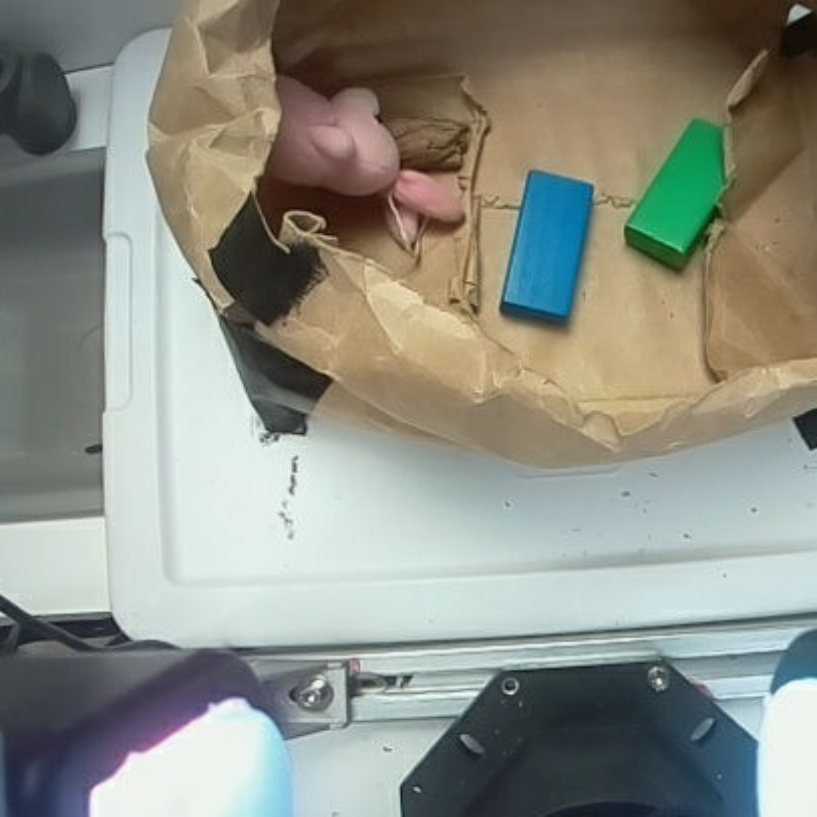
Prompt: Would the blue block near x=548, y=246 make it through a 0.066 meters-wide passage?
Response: Yes.

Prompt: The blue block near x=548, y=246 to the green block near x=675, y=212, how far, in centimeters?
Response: 6 centimeters.

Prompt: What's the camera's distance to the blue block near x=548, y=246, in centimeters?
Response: 28 centimeters.

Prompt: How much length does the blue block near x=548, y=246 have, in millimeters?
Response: 63 millimeters.

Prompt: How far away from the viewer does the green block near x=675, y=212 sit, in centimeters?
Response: 28 centimeters.

